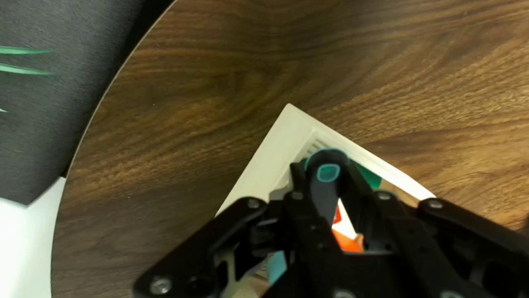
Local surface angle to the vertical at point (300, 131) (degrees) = 86
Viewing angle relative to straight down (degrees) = 23
